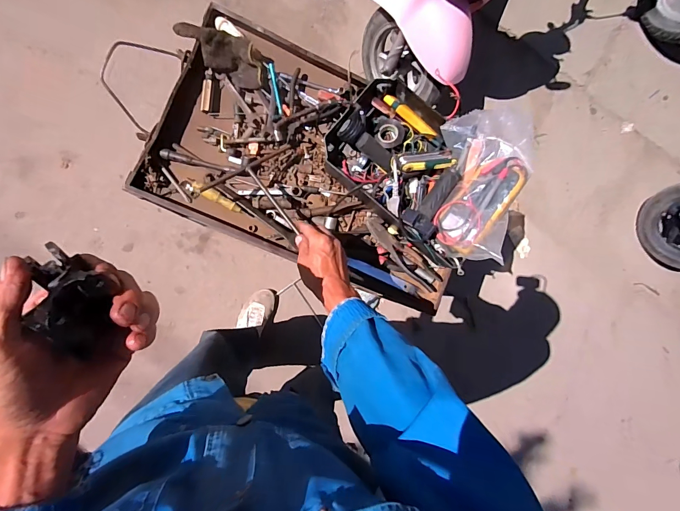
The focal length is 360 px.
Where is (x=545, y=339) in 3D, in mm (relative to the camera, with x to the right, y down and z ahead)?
(827, 336, 1462)

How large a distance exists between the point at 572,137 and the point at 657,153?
12.18 inches

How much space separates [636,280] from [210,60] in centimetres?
178.7

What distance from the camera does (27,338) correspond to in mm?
241

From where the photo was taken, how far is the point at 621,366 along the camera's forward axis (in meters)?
1.492

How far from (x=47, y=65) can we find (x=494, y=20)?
5.575 feet

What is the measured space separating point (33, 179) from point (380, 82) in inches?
50.12

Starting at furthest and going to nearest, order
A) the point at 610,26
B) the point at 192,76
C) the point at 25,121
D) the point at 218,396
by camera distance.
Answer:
the point at 610,26, the point at 25,121, the point at 192,76, the point at 218,396

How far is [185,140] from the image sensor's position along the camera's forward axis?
682 mm

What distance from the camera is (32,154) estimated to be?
1.214 m

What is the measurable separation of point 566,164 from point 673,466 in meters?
1.277

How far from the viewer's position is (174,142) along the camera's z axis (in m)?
0.674

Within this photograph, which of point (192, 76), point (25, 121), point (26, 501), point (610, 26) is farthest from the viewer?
point (610, 26)

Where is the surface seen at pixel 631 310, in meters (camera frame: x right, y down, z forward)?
(1.198, 0.223, 1.495)

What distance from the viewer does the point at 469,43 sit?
105.0 cm

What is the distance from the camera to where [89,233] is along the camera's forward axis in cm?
125.7

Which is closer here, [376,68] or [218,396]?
[218,396]

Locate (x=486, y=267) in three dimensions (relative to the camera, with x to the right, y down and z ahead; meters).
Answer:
(0.577, 0.047, 1.423)

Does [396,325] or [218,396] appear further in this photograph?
[396,325]

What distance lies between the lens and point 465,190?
0.646 metres

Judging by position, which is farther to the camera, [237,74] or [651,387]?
[651,387]

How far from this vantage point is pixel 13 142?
121.4 cm

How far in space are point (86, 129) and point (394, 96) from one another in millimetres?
1134
